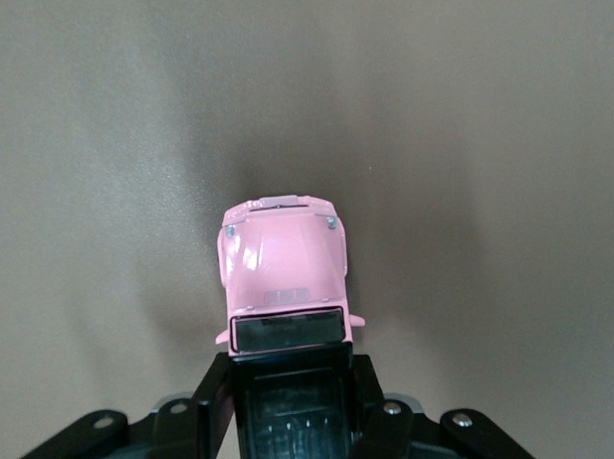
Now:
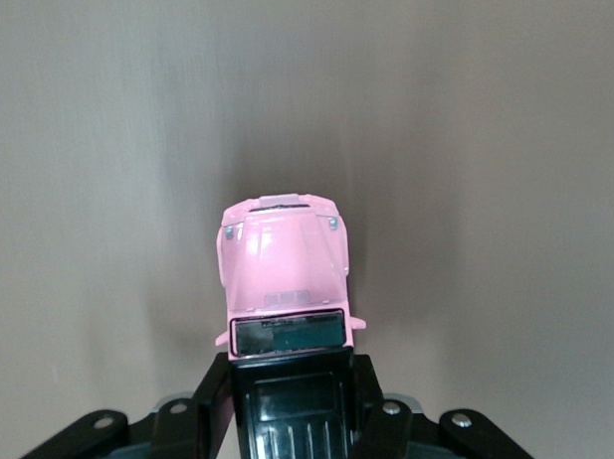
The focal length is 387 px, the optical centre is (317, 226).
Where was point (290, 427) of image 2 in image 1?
moved
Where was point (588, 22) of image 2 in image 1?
[571, 312]
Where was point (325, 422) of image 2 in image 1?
moved
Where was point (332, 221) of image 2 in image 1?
moved
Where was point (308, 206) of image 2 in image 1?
moved
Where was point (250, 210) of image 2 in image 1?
moved
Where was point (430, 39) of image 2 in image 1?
[438, 367]
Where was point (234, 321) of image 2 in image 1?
moved
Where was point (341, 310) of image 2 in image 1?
moved
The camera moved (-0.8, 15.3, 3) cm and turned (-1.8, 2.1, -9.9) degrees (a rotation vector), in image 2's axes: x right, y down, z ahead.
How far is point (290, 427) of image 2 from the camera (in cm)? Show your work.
Same point in image 1: it moved, so can't triangulate
Depth ≈ 13.0 cm
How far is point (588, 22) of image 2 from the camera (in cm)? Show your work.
Same point in image 1: (571, 312)
Lens distortion: small
Corrected for the turn = (571, 312) rotated by (1.8, -2.1, 9.9) degrees = (533, 337)
Shift in y = 337 − 22 = 315 px
Pixels from centre = 337 − 226 = 111 px
Depth = (focal length × move down − pixels from centre × move ahead) ÷ shift = (387 × 15.3 − 111 × 3) ÷ 315 = (5921.1 − 333) ÷ 315 = 5588.1 ÷ 315 = 17.7 cm
